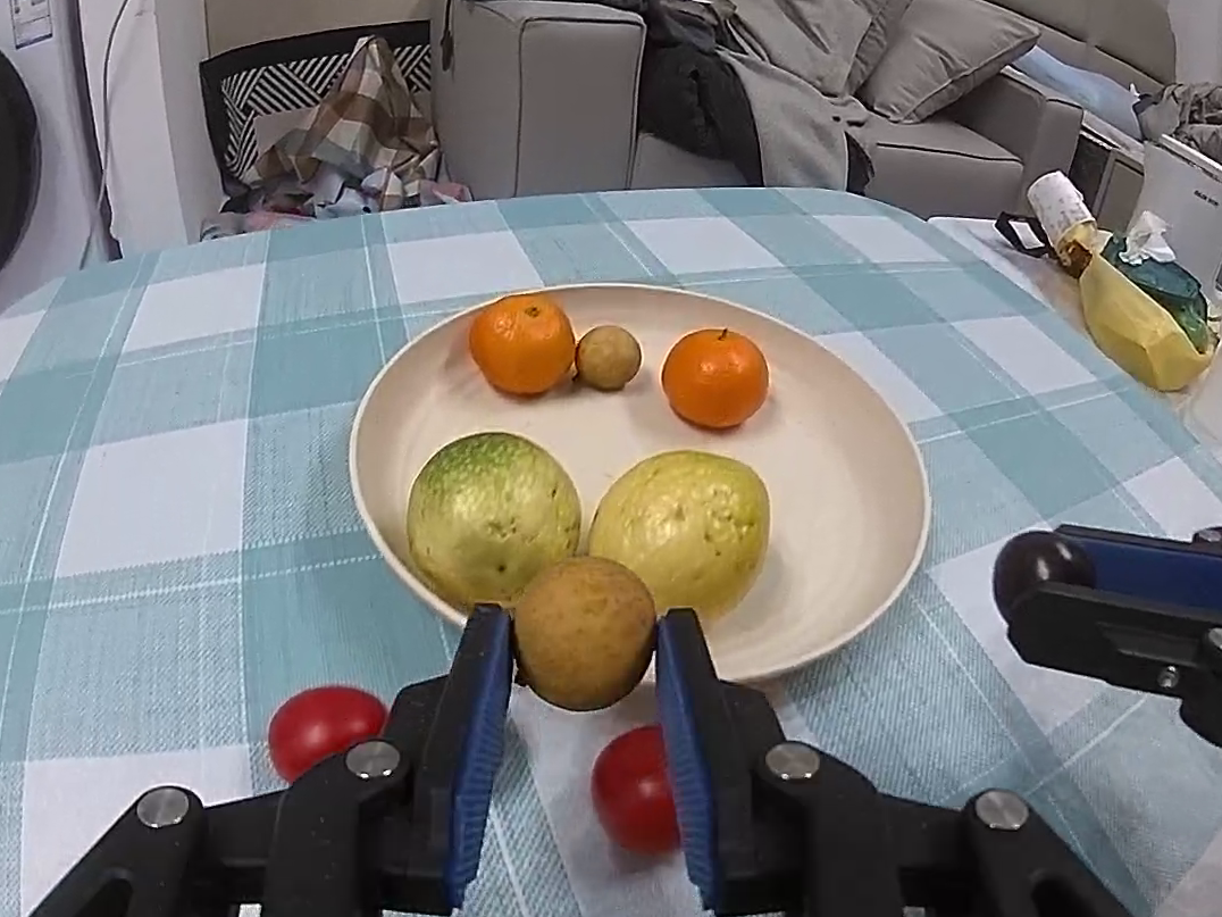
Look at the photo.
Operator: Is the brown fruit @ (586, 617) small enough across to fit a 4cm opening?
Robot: Yes.
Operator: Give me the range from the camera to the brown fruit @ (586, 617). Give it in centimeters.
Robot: 11.5cm.
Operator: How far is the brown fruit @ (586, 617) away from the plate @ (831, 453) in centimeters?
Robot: 17.7cm.
